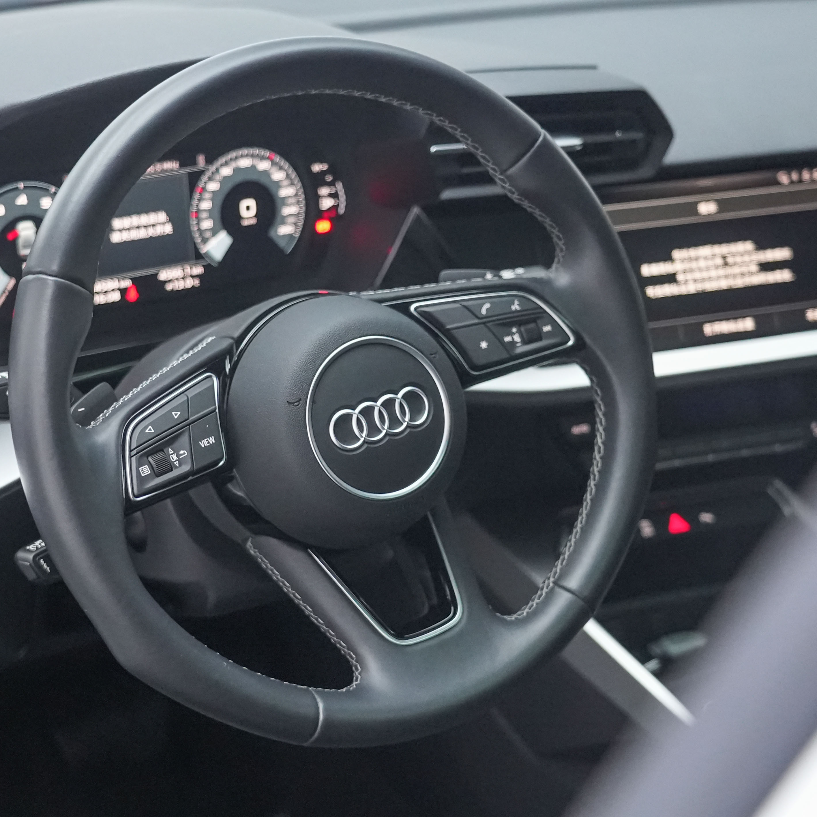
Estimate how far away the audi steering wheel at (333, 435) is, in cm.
94.4
